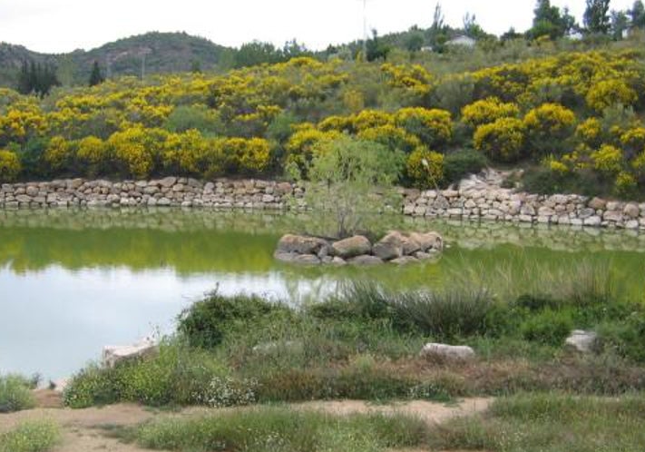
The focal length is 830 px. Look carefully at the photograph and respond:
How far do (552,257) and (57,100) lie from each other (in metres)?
32.0

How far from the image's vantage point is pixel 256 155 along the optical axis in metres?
32.7

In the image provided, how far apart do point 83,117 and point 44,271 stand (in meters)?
20.3

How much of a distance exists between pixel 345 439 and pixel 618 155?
2437cm

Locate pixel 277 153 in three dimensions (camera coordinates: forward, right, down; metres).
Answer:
(33.44, -1.82, -2.89)

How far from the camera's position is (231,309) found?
10774 mm

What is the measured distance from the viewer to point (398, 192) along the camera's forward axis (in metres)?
22.3

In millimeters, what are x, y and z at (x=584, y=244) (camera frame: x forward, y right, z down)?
(22900, 7177, 513)

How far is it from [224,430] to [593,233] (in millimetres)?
20796

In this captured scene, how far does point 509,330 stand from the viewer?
10.6 metres

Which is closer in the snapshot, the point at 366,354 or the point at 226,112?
the point at 366,354

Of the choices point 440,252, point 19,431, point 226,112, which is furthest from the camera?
point 226,112

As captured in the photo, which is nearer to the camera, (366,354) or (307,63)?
(366,354)

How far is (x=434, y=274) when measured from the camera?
17.8 metres

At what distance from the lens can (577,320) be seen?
10647mm

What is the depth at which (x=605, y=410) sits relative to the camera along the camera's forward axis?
7156mm

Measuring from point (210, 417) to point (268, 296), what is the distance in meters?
5.09

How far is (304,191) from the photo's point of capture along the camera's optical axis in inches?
982

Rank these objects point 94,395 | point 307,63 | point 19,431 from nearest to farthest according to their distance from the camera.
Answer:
point 19,431, point 94,395, point 307,63

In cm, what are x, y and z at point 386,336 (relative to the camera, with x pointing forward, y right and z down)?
(1019, 79, 135)

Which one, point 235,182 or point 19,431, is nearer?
point 19,431

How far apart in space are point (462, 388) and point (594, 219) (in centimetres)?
2005

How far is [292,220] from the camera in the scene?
74.7 feet
